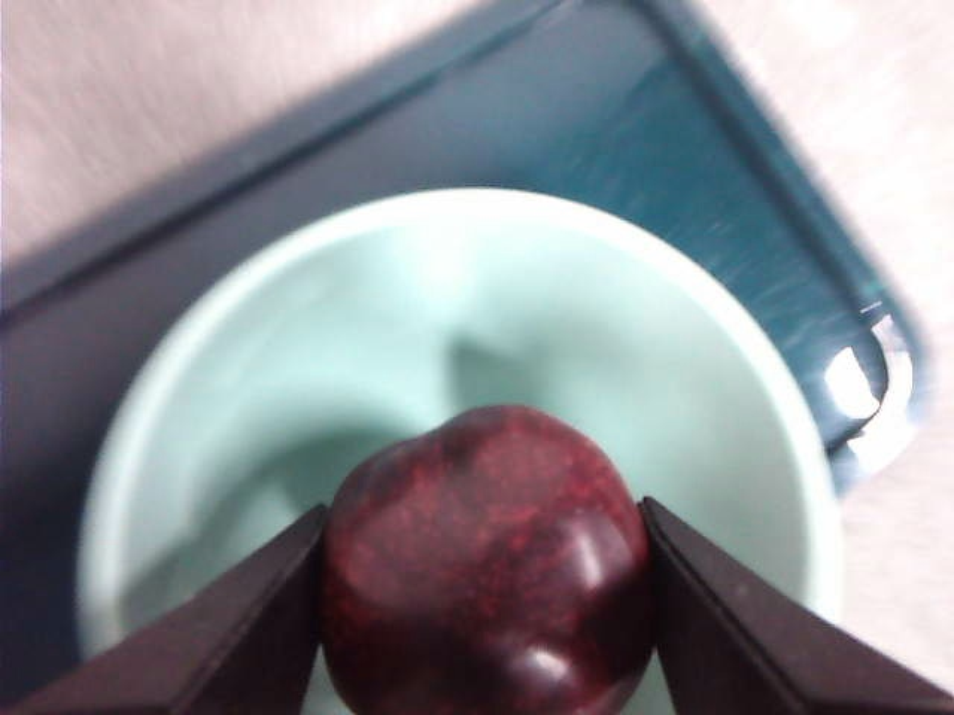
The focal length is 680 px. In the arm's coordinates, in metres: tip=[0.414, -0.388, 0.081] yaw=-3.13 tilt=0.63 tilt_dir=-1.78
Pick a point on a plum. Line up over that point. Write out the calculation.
Plum: at (489, 563)
Where the gripper would land: (493, 521)
Gap right in the image ≈ -0.005 m
Gap up in the image ≈ -0.007 m
Image right, in the arm's axes = (cos(yaw), sin(yaw)) = (cos(-3.13), sin(-3.13)) = (-1.000, -0.012)
Image up, in the arm's axes = (-sin(yaw), cos(yaw)) = (0.012, -1.000)
Move = gap right × image right + gap up × image up = -0.005 × (-1.000, -0.012) + (-0.007) × (0.012, -1.000) = (0.005, 0.007) m
New position = tip + move = (0.414, -0.388) + (0.005, 0.007) = (0.419, -0.381) m
Distance to move = √(0.005² + 0.007²) = 0.009 m
Lined up to begin with (within 0.02 m)? 0.009 < 0.02, so yes
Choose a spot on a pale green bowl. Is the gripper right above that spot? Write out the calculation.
Pale green bowl: at (269, 388)
Where the gripper would land: (493, 521)
Gap right in the image ≈ -0.044 m
Gap up in the image ≈ 0.027 m
Image right, in the arm's axes = (cos(yaw), sin(yaw)) = (cos(-3.13), sin(-3.13)) = (-1.000, -0.012)
Image up, in the arm's axes = (-sin(yaw), cos(yaw)) = (0.012, -1.000)
Move = gap right × image right + gap up × image up = -0.044 × (-1.000, -0.012) + 0.027 × (0.012, -1.000) = (0.044, -0.026) m
New position = tip + move = (0.414, -0.388) + (0.044, -0.026) = (0.458, -0.414) m
Distance to move = √(0.044² + (-0.026)²) = 0.051 m
Lined up (within 0.02 m)? 0.051 ≥ 0.02, so no
